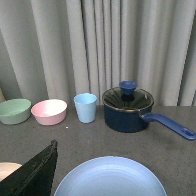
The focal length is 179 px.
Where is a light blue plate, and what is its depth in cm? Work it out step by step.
Location: (109, 188)
Endpoints: (59, 185), (161, 185)
Size in the image = 161 - 59 = 102 px
Actual size ≈ 21.1 cm
Distance = focal length * actual size / size in the image = 179 * 21.1 / 102 = 37.0 cm
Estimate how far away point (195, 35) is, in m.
0.603
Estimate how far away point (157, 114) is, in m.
0.495
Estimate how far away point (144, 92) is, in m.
0.642
